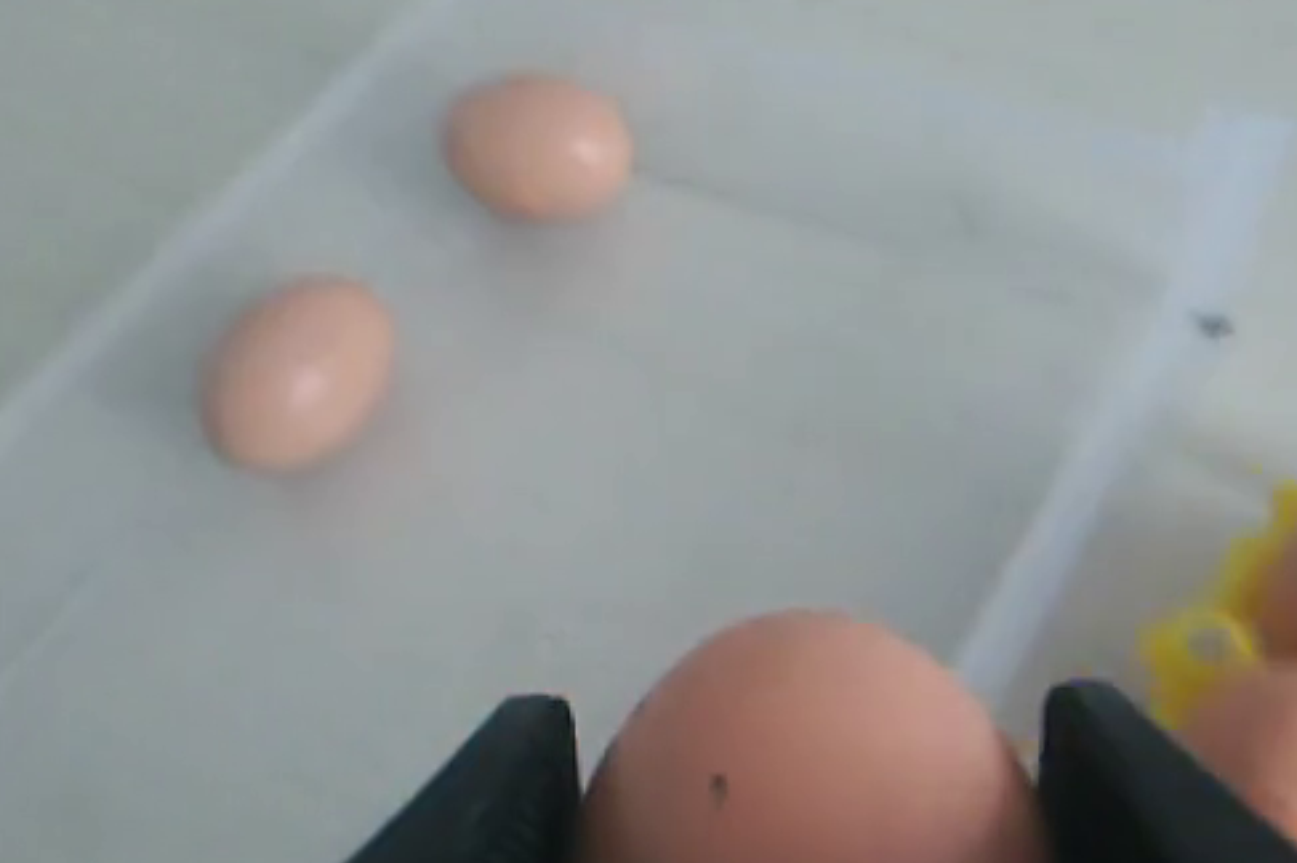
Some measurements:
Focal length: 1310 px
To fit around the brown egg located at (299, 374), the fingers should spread 0.041 m.
